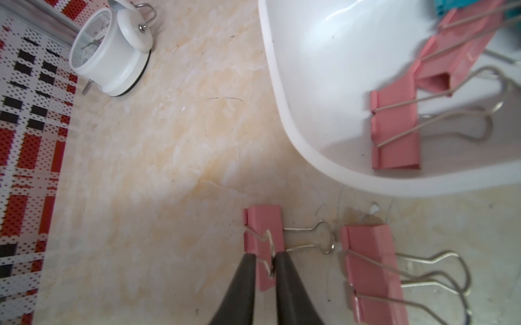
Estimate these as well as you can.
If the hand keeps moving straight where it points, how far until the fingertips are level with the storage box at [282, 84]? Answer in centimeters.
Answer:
3.8
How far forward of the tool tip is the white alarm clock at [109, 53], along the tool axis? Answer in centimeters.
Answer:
22.3
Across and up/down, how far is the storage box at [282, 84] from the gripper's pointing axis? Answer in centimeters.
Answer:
1.0 to the right, then 7.8 up
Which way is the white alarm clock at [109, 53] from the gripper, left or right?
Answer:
left
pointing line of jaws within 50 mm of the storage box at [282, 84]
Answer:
no
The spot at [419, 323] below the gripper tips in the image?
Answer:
yes
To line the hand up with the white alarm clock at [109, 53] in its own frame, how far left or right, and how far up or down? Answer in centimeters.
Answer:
21.0 to the left, then 9.8 up
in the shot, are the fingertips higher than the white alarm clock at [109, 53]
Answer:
no
